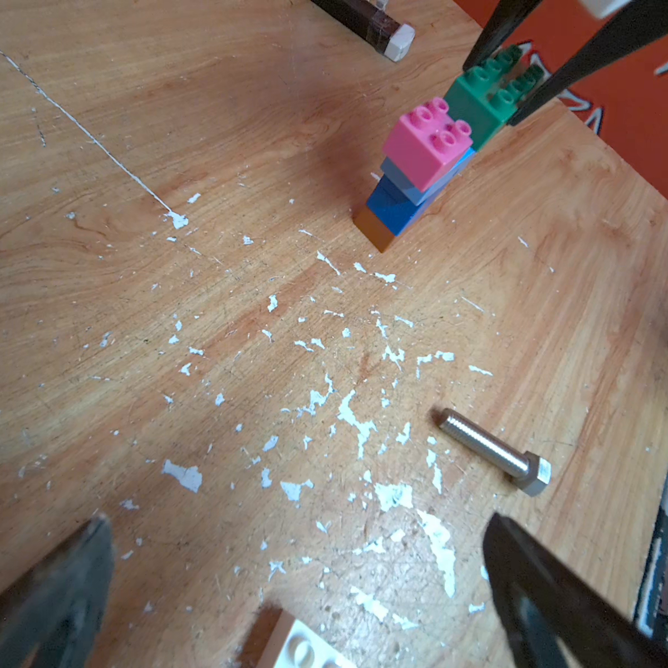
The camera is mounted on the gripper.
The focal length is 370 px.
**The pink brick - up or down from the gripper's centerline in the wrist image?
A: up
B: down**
A

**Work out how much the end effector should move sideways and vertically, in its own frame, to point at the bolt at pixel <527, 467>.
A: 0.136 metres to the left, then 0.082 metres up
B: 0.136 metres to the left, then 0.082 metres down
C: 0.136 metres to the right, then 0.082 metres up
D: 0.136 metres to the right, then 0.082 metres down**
D

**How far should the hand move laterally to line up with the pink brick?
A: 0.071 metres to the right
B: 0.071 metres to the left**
A

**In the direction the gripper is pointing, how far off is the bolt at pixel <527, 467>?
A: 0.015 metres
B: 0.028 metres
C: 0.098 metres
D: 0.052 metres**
C

